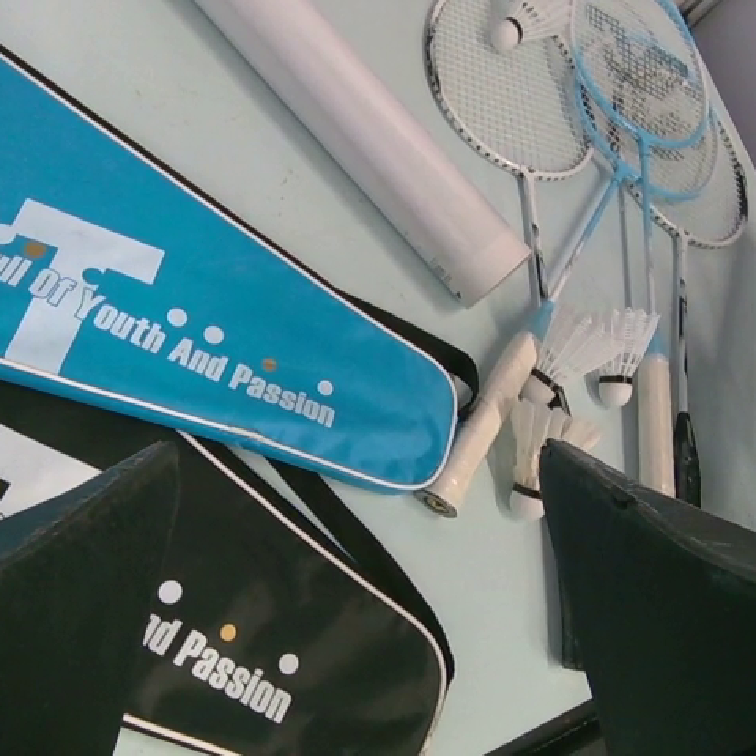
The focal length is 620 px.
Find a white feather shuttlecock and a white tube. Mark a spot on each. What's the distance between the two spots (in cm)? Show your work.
White feather shuttlecock: at (537, 424), depth ≈ 42.5 cm
White tube: at (285, 38), depth ≈ 44.4 cm
Difference across the image ≈ 33.0 cm
Depth difference = 44.4 - 42.5 = 1.9 cm
Total distance = √(difference across the image² + depth difference²) = √(33.0² + 1.9²) = 33.1 cm
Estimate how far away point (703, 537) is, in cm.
8.7
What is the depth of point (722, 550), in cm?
8.2
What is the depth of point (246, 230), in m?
0.404
